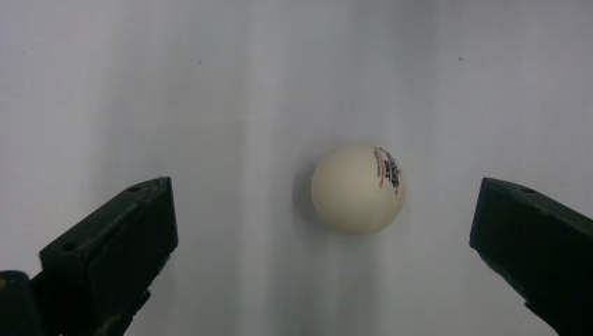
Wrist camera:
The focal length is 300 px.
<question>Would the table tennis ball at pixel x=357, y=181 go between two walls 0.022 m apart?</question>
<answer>no</answer>
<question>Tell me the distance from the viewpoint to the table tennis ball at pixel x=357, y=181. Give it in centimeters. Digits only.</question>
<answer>11.8</answer>
